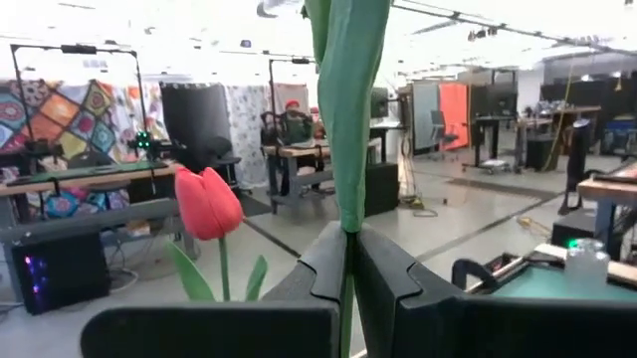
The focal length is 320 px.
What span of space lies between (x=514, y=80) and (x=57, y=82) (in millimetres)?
6673

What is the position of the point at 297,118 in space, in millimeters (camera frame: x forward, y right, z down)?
(3825, -277, -745)

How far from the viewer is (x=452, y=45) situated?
17.808ft

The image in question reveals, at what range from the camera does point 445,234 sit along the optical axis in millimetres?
3147

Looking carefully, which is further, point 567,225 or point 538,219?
point 538,219

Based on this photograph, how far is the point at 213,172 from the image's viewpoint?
195 millimetres

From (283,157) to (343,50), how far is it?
3.689 meters

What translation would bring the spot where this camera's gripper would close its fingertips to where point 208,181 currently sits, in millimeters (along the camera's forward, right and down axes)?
(84, -77, -19)

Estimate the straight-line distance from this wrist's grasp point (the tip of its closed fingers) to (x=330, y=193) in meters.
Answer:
4.039

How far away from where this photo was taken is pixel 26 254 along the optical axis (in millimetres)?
2053

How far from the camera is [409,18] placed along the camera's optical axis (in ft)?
17.039

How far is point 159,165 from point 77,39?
10.425ft

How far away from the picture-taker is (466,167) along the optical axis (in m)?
5.926

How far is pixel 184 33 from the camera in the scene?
5.029 meters

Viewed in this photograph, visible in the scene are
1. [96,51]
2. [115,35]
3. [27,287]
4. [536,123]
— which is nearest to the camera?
[27,287]

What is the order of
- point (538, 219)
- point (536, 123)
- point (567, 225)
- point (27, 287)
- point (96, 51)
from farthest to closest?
point (536, 123)
point (538, 219)
point (96, 51)
point (27, 287)
point (567, 225)

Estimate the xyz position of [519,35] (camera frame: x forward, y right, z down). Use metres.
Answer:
(5.249, 3.270, -2.412)

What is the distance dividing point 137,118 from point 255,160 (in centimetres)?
188.8

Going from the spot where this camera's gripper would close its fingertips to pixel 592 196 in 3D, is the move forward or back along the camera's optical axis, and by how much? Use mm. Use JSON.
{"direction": "forward", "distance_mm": 1284}

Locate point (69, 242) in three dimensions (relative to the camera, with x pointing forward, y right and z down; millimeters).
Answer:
(2162, -1705, 411)

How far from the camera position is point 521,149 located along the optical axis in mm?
5397

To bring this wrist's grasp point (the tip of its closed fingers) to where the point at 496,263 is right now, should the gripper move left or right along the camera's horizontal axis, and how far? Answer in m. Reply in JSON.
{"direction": "right", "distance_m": 0.907}

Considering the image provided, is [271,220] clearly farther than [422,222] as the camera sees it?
Yes

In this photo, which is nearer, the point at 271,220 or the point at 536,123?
the point at 271,220

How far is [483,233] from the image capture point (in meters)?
3.120

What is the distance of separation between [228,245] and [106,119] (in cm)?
267.5

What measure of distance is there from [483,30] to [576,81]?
1726 millimetres
